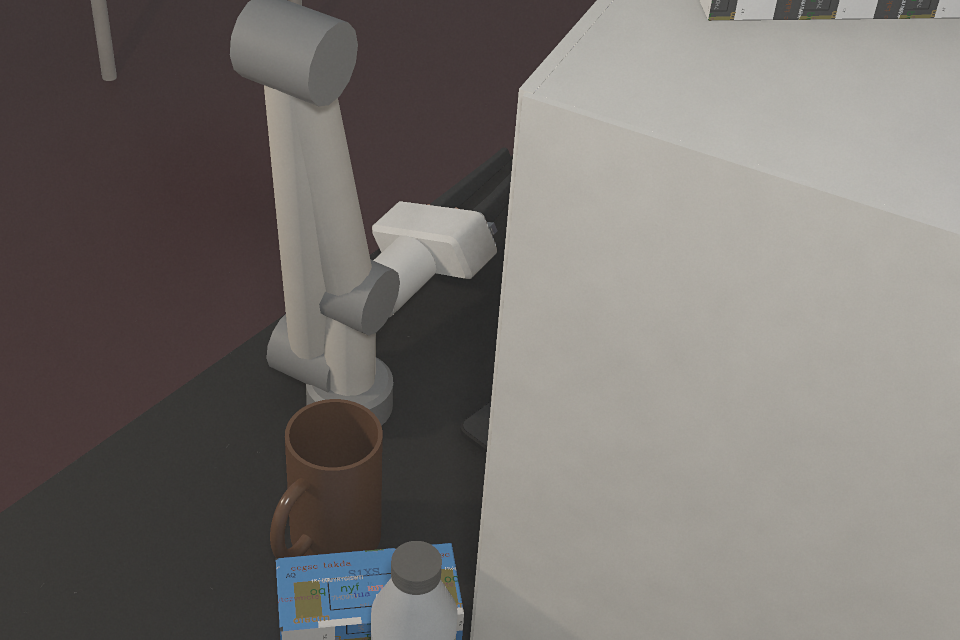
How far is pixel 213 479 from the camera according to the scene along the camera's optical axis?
3.540ft

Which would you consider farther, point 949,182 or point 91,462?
point 91,462

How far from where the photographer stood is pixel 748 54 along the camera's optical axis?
643 millimetres

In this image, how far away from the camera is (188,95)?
269.0 cm

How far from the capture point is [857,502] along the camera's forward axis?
664 mm

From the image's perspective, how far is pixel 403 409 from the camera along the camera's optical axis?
1145 millimetres

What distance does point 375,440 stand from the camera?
3.266 feet

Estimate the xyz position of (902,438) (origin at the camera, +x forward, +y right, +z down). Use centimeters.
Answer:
(62.8, 19.1, 5.3)

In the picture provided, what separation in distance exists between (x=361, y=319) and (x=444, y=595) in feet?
0.846

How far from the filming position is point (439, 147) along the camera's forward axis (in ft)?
8.565

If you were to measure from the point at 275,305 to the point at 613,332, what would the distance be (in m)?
1.643

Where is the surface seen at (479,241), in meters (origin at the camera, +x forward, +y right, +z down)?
(1.169, 0.000, -0.066)

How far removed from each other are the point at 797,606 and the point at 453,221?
53.4cm

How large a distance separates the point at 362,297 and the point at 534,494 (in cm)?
30.1

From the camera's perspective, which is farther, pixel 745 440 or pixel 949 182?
pixel 745 440

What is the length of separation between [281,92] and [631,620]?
0.382 m

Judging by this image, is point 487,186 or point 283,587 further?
point 487,186

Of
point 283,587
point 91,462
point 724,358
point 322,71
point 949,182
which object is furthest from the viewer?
point 91,462

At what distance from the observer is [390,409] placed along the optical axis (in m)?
1.131

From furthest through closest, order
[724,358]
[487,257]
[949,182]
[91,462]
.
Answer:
[487,257] → [91,462] → [724,358] → [949,182]

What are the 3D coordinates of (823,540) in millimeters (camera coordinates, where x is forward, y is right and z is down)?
(690, 170, 109)

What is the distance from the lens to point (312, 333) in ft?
3.508

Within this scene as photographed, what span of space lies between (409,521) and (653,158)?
529mm
